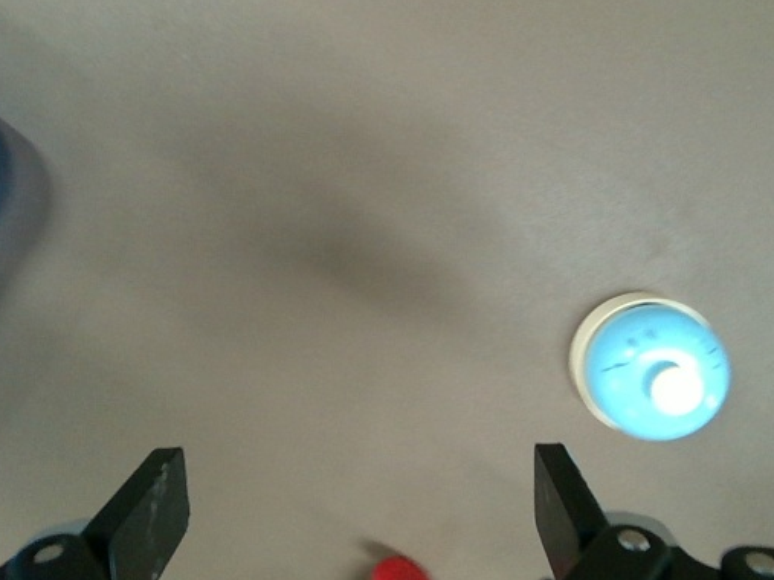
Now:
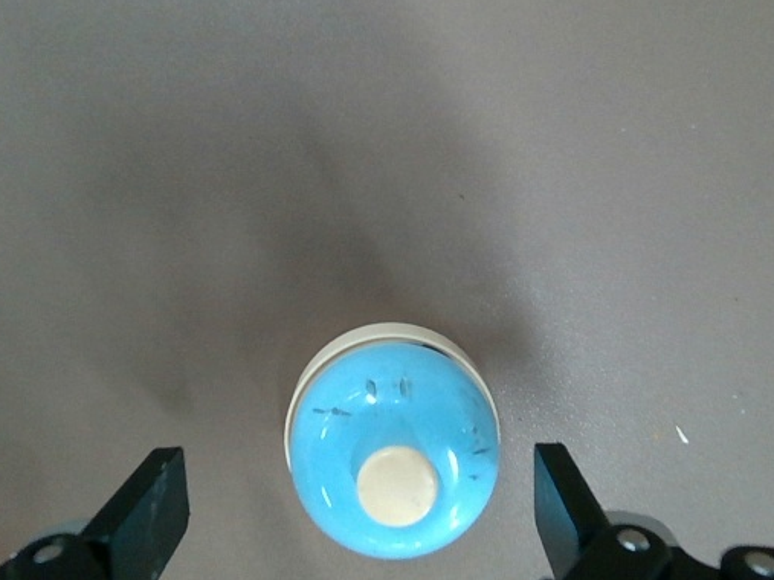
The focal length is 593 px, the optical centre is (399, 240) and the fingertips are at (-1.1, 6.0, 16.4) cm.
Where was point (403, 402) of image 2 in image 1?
[655, 341]
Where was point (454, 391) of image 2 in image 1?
[678, 324]
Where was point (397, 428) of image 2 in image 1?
[659, 358]
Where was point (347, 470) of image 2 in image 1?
[642, 395]
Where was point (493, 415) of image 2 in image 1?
[707, 326]
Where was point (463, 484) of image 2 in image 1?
[710, 374]
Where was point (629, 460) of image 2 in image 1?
out of view
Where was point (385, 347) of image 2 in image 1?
[623, 316]
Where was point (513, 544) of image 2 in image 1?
[750, 399]
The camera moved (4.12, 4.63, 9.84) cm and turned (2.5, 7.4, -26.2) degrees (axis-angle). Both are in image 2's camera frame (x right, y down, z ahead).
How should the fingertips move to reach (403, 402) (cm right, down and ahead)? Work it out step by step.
In image 1: (655, 341)
Lens distortion: small
Corrected for the turn = (655, 341) rotated by (-2.5, -7.4, 26.2) degrees = (500, 446)
Shift in x = 500 - 403 = 97 px
Pixels from centre = 500 - 399 = 101 px
Depth = (focal length × move right - pixels from centre × move ahead) / shift = (593 × 4.12 - 101 × 9.84) / 97 = (2443.16 - 993.84) / 97 = 1449.32 / 97 = 14.9 cm
Right of the camera = (x - centre x) × depth / focal length = (403 - 399) × 14.9 / 593 = 0.1 cm
Down from the camera = (y - centre y) × depth / focal length = (402 - 240) × 14.9 / 593 = 4.1 cm
Offset = (right, down, depth) - fingertips = (0.1, 4.1, 14.9) - (-1.1, 6.0, 16.4) = (1.2, -1.9, -1.5) cm
Between the fingers? no
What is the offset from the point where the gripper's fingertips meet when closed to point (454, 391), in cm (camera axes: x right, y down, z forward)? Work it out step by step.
In image 1: (678, 324)
Lens distortion: small
Corrected for the turn = (678, 324) rotated by (-2.5, -7.4, 26.2) degrees = (526, 440)
Shift in x = 526 - 454 = 72 px
Pixels from centre = 526 - 399 = 127 px
Depth = (focal length × move right - pixels from centre × move ahead) / shift = (593 × 4.12 - 127 × 9.84) / 72 = (2443.16 - 1249.68) / 72 = 1193.48 / 72 = 16.6 cm
Right of the camera = (x - centre x) × depth / focal length = (454 - 399) × 16.6 / 593 = 1.5 cm
Down from the camera = (y - centre y) × depth / focal length = (391 - 240) × 16.6 / 593 = 4.2 cm
Offset = (right, down, depth) - fingertips = (1.5, 4.2, 16.6) - (-1.1, 6.0, 16.4) = (2.6, -1.8, 0.2) cm
Between the fingers? maybe
